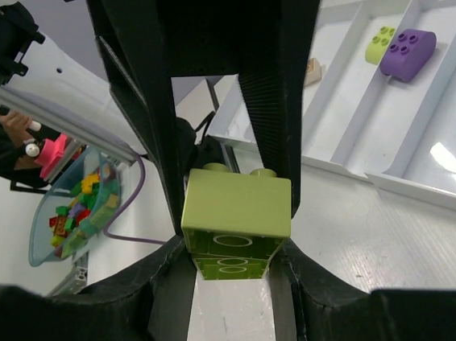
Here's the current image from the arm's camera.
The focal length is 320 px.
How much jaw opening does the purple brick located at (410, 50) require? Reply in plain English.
The purple brick located at (410, 50) has a width of 1.9 inches.
